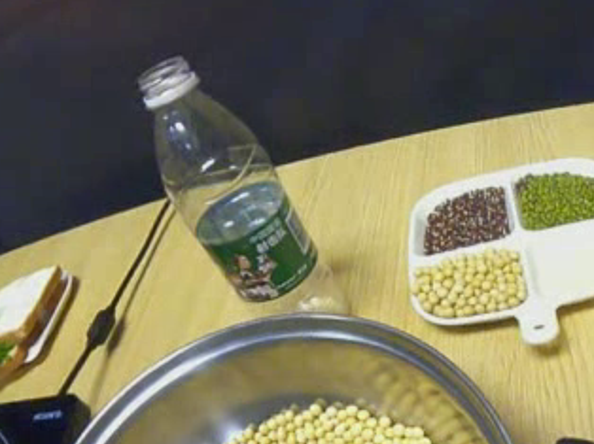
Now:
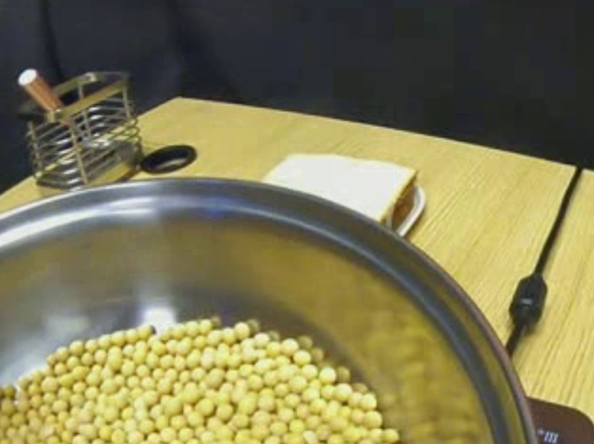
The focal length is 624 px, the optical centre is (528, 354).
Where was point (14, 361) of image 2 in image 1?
out of view
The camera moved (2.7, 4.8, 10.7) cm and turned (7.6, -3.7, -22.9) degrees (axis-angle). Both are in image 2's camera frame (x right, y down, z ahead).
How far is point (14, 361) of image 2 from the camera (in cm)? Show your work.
Same point in image 1: out of view, so can't triangulate
Depth ≈ 21.4 cm
